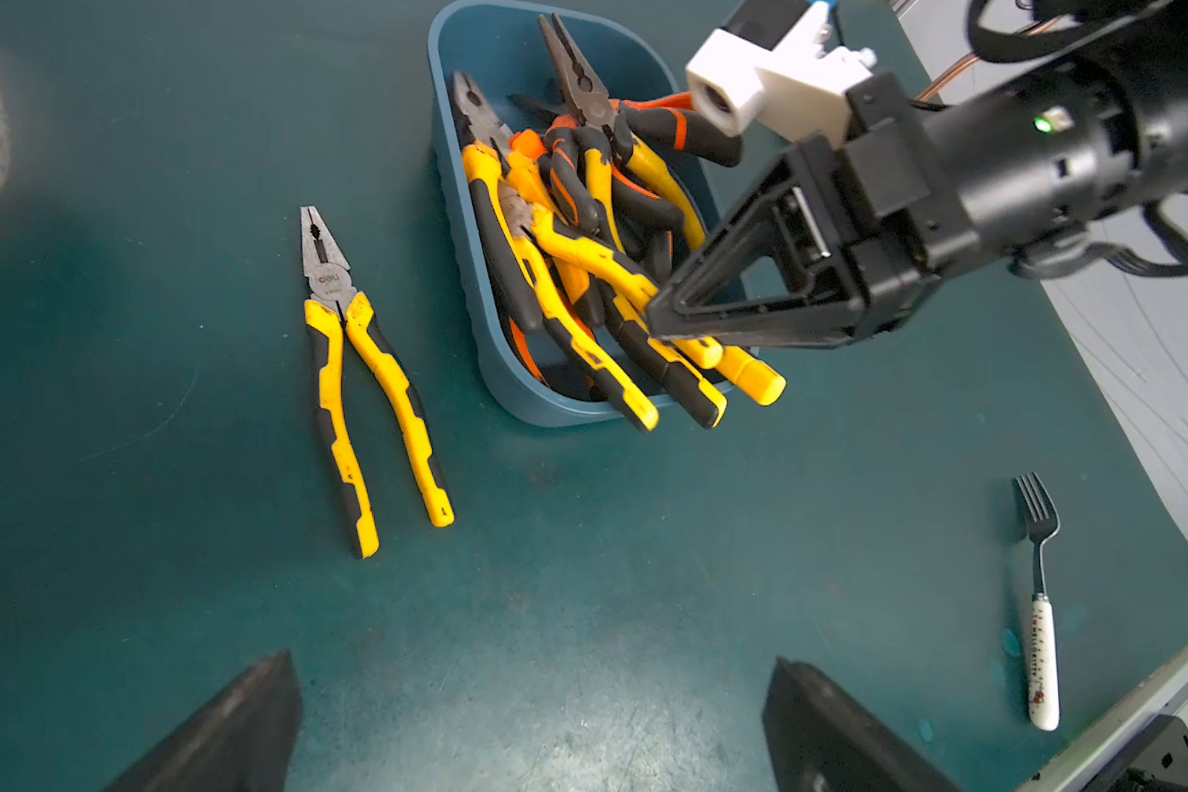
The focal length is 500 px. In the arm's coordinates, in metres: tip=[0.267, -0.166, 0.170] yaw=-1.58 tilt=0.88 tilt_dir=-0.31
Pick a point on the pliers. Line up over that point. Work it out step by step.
Pliers: pixel (337, 304)
Where the gripper would land: (421, 641)
Offset right in the image ≈ -0.056 m
Offset up in the image ≈ 0.153 m
Image right, in the arm's axes = (cos(yaw), sin(yaw)) = (cos(-1.58), sin(-1.58)) = (-0.009, -1.000)
Image up, in the arm's axes = (-sin(yaw), cos(yaw)) = (1.000, -0.009)
Move = offset right × image right + offset up × image up = -0.056 × (-0.009, -1.000) + 0.153 × (1.000, -0.009) = (0.154, 0.055) m
Target = tip + move = (0.267, -0.166) + (0.154, 0.055) = (0.421, -0.111) m
Length of the move = √(0.154² + 0.055²) = 0.164 m
Already lined up (within 0.02 m)? 0.164 ≥ 0.02, so no
